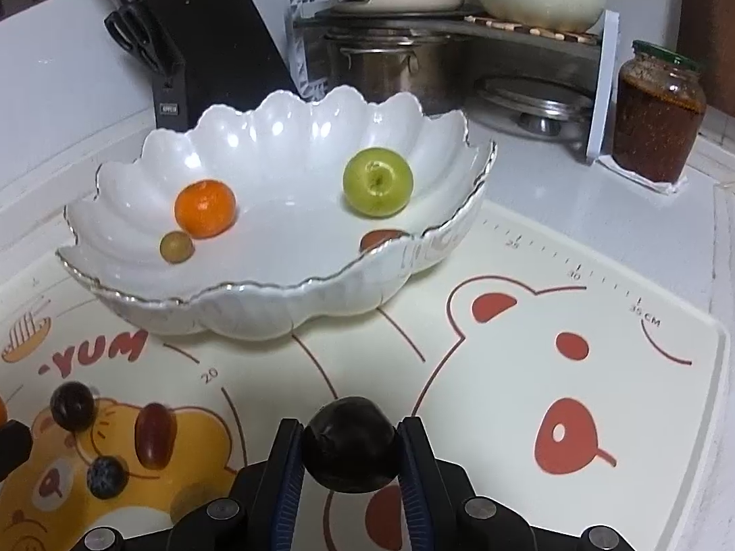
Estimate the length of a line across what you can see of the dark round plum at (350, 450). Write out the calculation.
True size ≈ 2.8 cm
Opposite edges: (350, 396), (350, 493)
Apparent size = 493 - 396 = 97 px
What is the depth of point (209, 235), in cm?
28.7
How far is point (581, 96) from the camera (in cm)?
42.9
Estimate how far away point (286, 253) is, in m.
0.272
